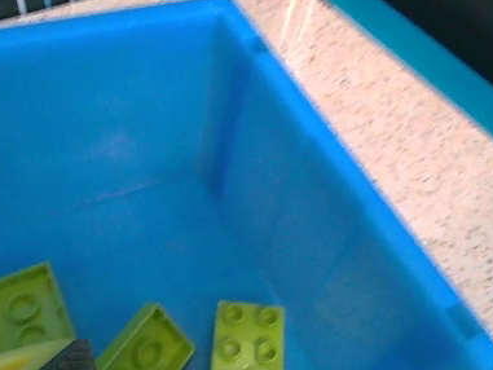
If the arm on the image's left takes whichever of the two is further left, which does it take, the green brick at x=21, y=305 or the lime-green brick at x=247, y=344?
a. the lime-green brick b. the green brick
-> b. the green brick
In this photo, which edge of the lime-green brick at x=247, y=344 faces toward the green brick at x=21, y=305: right or left?
a. right b. left
-> b. left
